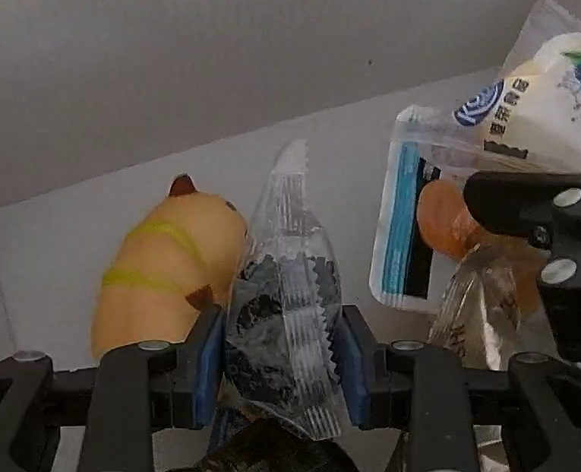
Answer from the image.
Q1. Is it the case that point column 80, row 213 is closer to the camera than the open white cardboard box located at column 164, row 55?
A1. no

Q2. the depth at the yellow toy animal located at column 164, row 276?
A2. 17.0 centimetres

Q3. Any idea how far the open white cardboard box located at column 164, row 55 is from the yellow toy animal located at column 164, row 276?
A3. 7.6 centimetres

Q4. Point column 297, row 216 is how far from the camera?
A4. 14.1 centimetres

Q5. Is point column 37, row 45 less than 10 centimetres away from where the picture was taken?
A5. no

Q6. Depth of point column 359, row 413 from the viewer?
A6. 10.1 centimetres

